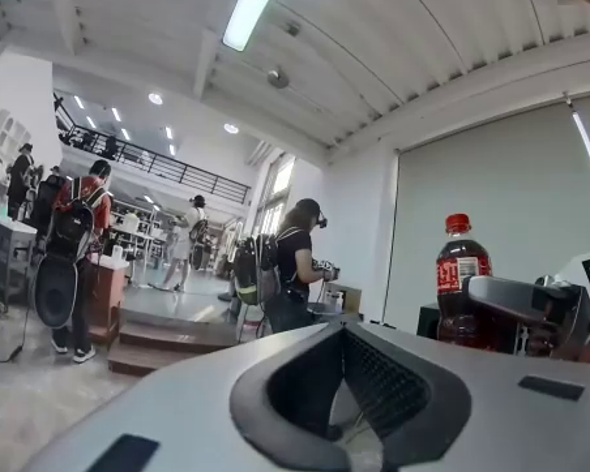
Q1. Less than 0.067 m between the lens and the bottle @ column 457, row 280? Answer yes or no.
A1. no

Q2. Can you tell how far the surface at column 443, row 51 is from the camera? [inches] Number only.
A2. 34.9

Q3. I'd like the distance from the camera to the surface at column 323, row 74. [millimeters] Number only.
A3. 1561

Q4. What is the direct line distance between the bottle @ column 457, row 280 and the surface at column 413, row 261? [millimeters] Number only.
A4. 1650

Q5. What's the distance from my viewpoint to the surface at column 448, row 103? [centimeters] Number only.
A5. 117.4

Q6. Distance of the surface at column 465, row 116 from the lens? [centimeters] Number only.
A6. 112.5

